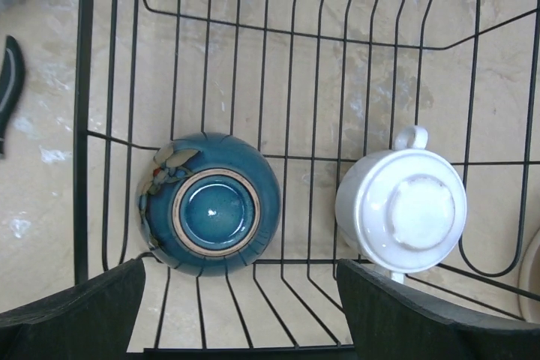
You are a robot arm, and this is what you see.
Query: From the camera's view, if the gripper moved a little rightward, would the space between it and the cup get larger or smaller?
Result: Smaller
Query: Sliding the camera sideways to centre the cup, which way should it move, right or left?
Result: Right
